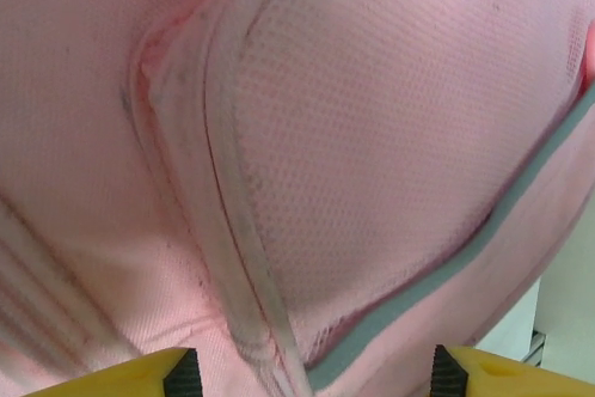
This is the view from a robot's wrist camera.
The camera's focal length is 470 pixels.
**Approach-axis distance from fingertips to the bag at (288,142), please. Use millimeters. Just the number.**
17

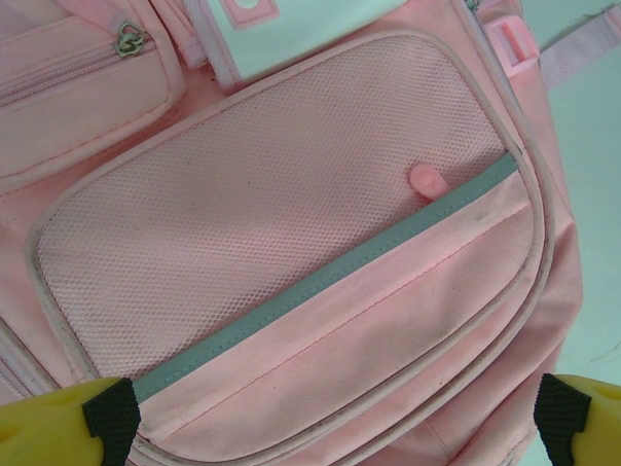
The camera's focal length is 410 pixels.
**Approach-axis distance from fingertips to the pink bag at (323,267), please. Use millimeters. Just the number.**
92

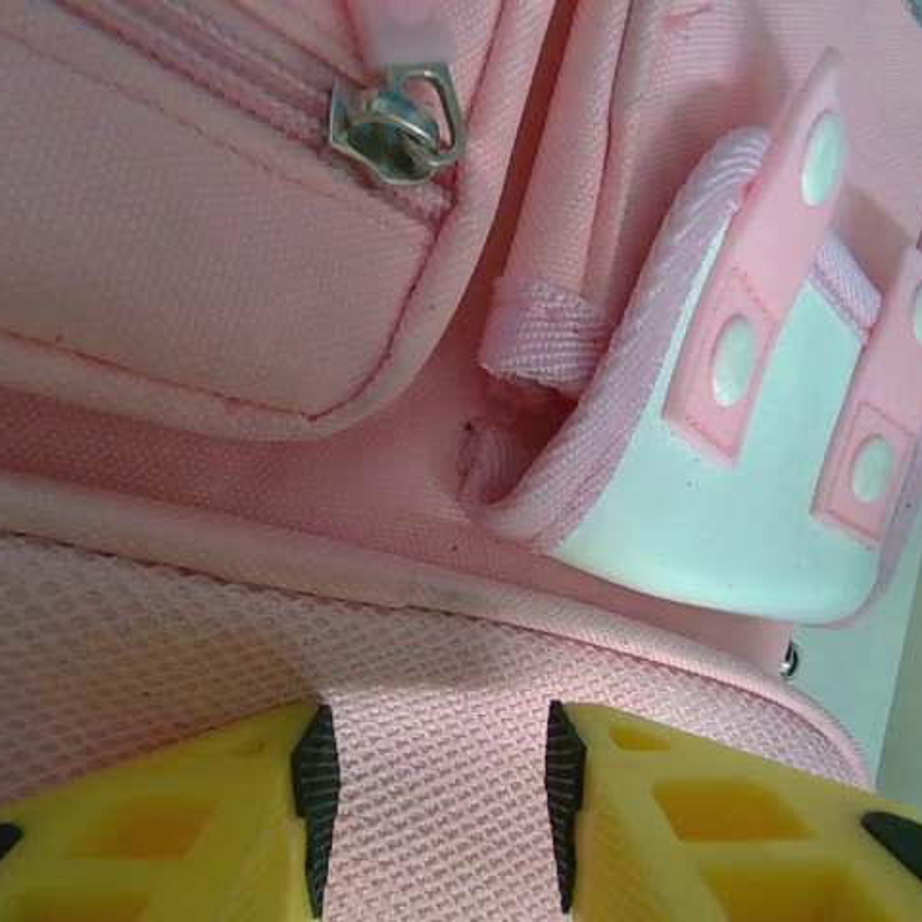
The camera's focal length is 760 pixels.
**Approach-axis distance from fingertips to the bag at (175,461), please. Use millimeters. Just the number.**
12

